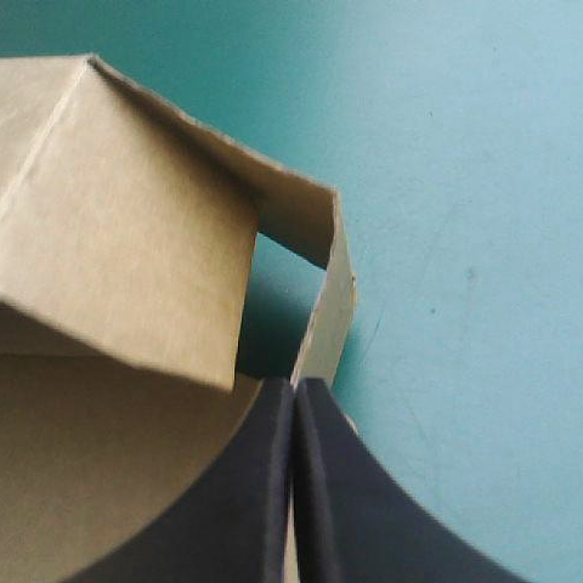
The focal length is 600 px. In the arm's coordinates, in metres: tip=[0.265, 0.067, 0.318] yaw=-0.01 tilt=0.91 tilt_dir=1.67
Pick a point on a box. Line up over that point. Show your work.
Box: at (51, 375)
Spot straight below the gripper: (344, 549)
Offset right in the image: about -0.159 m
Offset up in the image: about 0.081 m
Image right, in the arm's axes = (cos(yaw), sin(yaw)) = (cos(-0.01), sin(-0.01)) = (1.000, -0.010)
Image up, in the arm's axes = (-sin(yaw), cos(yaw)) = (0.010, 1.000)
Move = offset right * image right + offset up * image up = -0.159 * (1.000, -0.010) + 0.081 * (0.010, 1.000) = (-0.158, 0.083) m
New position = tip + move = (0.265, 0.067) + (-0.158, 0.083) = (0.107, 0.150) m
Distance to move = sqrt((-0.158)^2 + 0.083^2) = 0.178 m
Already lined up (within 0.02 m)? 0.178 >= 0.02, so no
